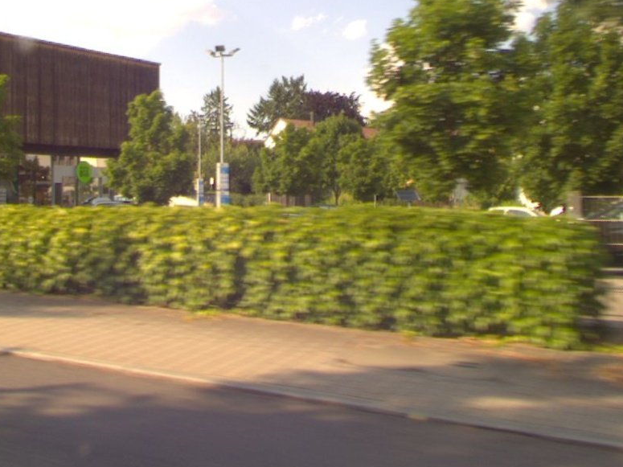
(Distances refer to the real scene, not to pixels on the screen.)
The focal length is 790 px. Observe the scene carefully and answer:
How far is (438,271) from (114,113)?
4072cm

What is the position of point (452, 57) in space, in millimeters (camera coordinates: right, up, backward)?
(2670, 3269, -15484)

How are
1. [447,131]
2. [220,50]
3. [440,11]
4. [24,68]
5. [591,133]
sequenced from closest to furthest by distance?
[440,11], [447,131], [591,133], [220,50], [24,68]

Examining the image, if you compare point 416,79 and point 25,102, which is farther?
point 25,102

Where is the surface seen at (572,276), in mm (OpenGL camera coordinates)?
(2161, -334, -7072)

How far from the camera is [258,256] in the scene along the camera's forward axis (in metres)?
8.16

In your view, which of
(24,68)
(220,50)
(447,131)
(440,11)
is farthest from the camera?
(24,68)

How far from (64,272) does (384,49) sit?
342 inches

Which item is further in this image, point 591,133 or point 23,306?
point 591,133

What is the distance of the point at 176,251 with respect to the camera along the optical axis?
8497mm

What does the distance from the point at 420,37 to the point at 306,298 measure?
28.3 ft

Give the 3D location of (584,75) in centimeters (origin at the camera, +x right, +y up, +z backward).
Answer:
(686, 392, -2102)

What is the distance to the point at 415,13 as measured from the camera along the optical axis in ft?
47.9

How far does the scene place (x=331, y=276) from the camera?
784 cm

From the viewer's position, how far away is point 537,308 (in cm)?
721

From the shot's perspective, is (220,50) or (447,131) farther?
(220,50)

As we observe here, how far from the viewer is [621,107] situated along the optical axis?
69.0 ft

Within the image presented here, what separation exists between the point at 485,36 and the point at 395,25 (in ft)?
6.45

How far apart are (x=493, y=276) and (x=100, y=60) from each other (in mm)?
40713

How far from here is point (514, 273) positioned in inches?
282

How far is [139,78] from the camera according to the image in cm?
4716

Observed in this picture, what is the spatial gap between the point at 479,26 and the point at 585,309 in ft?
28.3

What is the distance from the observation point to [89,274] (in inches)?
358
